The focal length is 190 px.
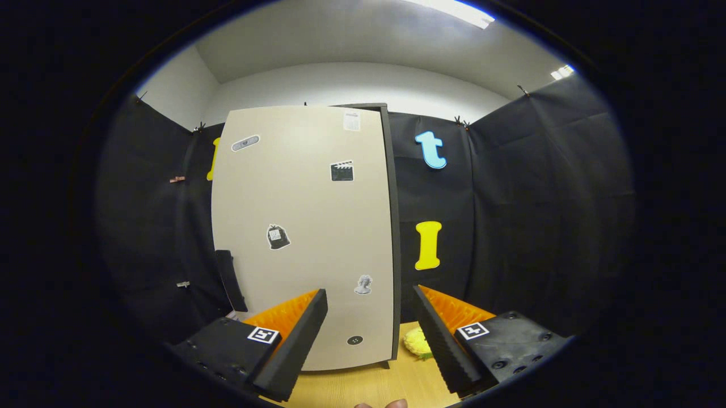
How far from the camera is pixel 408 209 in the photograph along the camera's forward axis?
0.765 m

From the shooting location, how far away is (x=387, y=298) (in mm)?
308

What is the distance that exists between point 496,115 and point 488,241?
71.7 centimetres

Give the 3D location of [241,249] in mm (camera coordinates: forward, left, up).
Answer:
(275, 228, -78)

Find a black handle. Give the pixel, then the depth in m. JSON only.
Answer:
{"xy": [229, 281], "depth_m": 0.246}

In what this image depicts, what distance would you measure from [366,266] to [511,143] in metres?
0.835

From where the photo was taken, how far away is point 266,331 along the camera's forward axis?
0.216 feet

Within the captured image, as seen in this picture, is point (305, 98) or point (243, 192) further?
point (305, 98)

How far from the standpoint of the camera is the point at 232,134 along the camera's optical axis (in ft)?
0.883

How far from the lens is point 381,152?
1.041ft

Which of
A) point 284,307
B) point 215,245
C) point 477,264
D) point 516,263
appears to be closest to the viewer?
point 284,307

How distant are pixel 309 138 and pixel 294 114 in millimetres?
79

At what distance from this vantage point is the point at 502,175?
661 millimetres

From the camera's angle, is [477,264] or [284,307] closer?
[284,307]

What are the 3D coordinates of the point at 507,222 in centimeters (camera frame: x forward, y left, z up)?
(62.8, -59.5, -5.4)

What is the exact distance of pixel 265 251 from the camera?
0.289m

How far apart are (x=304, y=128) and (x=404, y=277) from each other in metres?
0.722

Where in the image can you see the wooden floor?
(363, 387)

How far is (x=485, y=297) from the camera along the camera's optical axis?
660 mm
